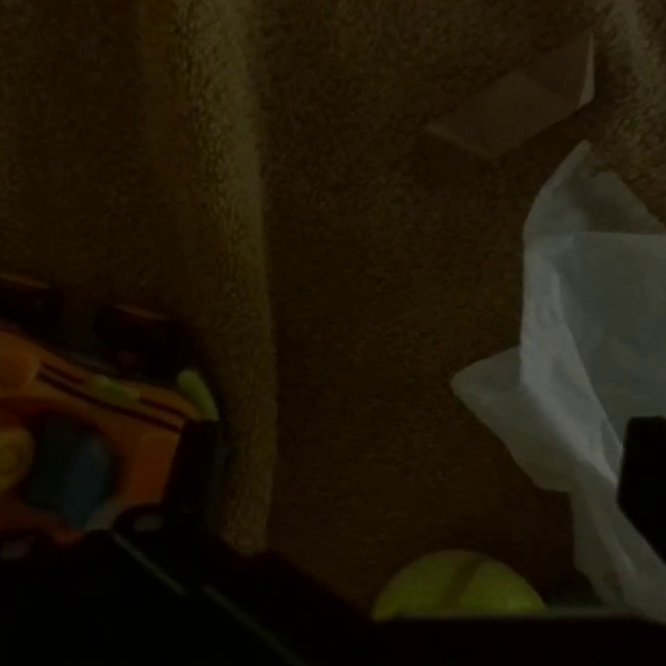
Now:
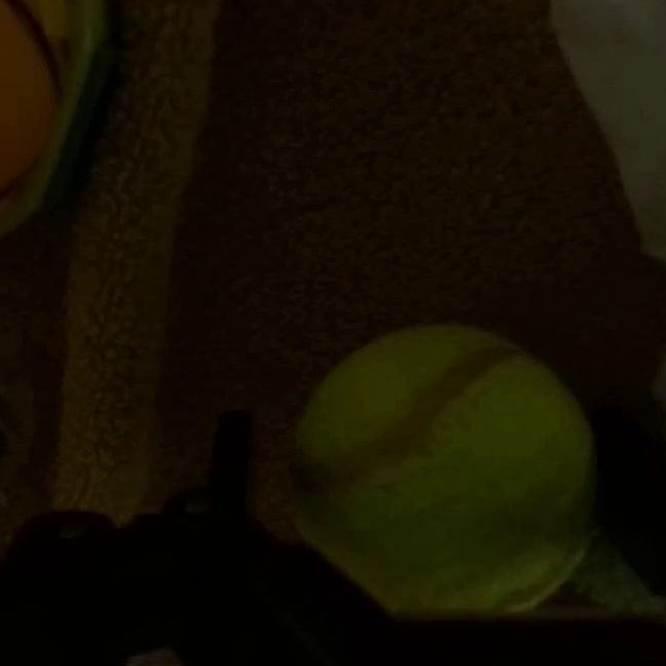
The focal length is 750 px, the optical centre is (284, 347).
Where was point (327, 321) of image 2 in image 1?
[365, 564]
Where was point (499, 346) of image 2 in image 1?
[473, 560]
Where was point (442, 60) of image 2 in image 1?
[398, 406]
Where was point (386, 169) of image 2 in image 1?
[380, 468]
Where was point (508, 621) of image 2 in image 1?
on the gripper
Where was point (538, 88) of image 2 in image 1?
[453, 410]
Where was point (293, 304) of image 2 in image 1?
[341, 558]
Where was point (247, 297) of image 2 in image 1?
[312, 560]
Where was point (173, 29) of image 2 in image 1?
[256, 425]
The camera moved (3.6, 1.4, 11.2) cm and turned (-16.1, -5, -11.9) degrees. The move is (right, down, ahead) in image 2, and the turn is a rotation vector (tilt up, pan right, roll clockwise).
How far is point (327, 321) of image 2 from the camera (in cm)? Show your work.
Same point in image 1: (365, 564)
Lens distortion: small
With the camera's turn undone = (365, 564) rotated by (16.1, 5, 11.9) degrees = (403, 368)
Parallax in x = 403 - 327 = 76 px
Pixels from centre = 403 - 284 = 119 px
Depth = (focal length * move right - pixels from centre * move ahead) / parallax = (750 * 3.6 - 119 * 11.2) / 76 = (2700 - 1332.8) / 76 = 1367.2 / 76 = 18.0 cm
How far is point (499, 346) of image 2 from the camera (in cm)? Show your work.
Same point in image 1: (473, 560)
Lens distortion: small
With the camera's turn undone = (473, 560) rotated by (16.1, 5, 11.9) degrees = (508, 387)
Parallax in y = 387 - 346 = 41 px
Pixels from centre = 387 - 347 = 40 px
Depth = (focal length * move down - pixels from centre * move ahead) / parallax = (750 * 1.4 - 40 * 11.2) / 41 = (1050 - 448) / 41 = 602 / 41 = 14.7 cm
